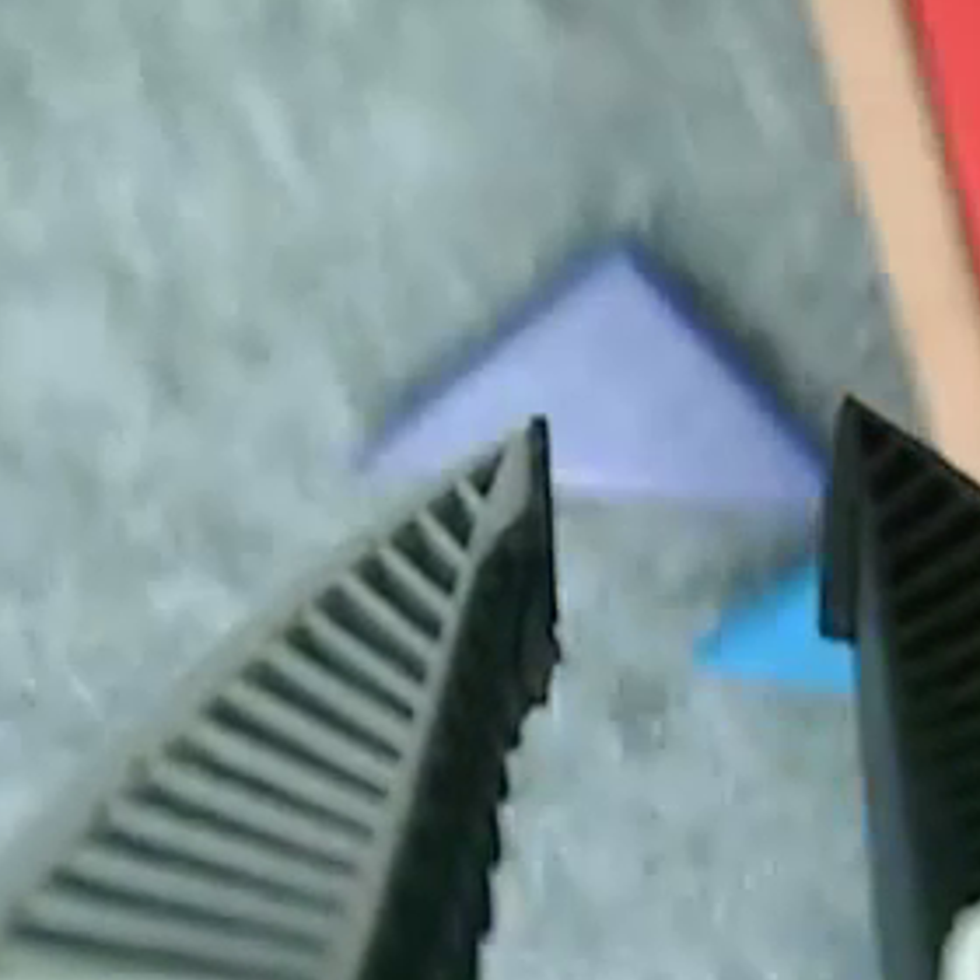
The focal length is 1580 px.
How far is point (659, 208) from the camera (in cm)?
20.0
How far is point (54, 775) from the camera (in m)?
0.223
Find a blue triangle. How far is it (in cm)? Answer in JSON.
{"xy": [656, 411], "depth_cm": 19.9}
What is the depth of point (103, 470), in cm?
21.0
